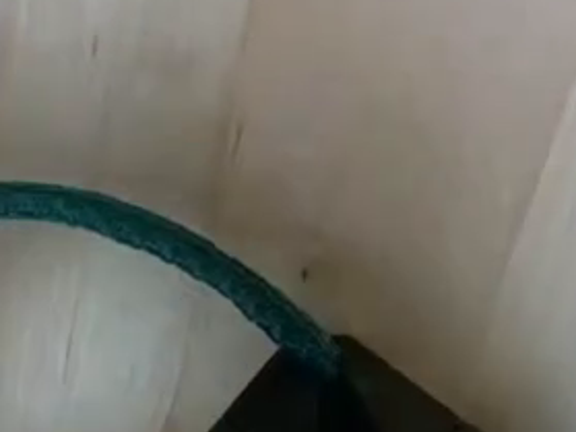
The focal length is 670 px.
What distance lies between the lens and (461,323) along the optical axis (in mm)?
115

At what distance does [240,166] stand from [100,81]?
2.4 cm

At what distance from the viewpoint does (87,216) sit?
94mm

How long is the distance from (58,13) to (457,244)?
7.0 centimetres

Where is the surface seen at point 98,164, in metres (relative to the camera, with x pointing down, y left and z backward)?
(-0.008, 0.029, -0.100)

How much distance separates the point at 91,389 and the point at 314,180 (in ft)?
0.172

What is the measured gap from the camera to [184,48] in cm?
9.6

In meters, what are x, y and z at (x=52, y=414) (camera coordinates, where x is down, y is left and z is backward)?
(0.035, 0.041, -0.113)

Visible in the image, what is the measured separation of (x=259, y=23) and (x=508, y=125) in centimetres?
4.1

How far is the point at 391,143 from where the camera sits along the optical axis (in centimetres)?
10.3

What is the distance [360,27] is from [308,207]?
1.09 inches

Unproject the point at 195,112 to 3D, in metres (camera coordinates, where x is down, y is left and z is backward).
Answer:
(-0.015, 0.014, -0.099)

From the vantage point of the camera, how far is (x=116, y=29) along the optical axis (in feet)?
0.308

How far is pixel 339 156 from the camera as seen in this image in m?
0.103

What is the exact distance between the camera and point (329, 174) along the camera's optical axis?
104 mm

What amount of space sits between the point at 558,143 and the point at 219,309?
0.194ft

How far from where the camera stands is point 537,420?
4.84 inches

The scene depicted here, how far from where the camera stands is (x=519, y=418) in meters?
0.122
